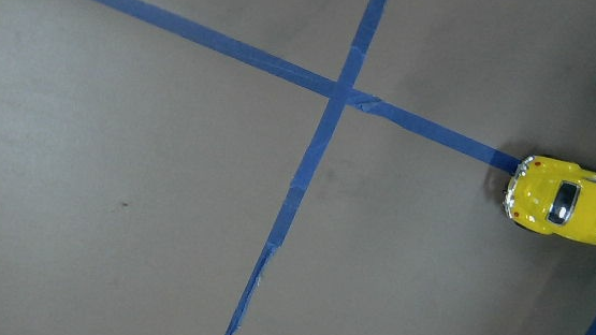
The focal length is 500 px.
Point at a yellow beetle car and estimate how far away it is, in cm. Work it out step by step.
Position in the image: (553, 195)
Edges: (567, 237), (585, 169)
Size in pixels = √((585 - 567)² + (237 - 169)²) = 70 px
Physical size ≈ 4.2 cm
Distance = focal length × physical size / size in pixels = 500 × 4.2 / 70 = 30.0 cm
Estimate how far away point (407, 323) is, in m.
0.340
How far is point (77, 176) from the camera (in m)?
0.293
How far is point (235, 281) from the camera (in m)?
0.320
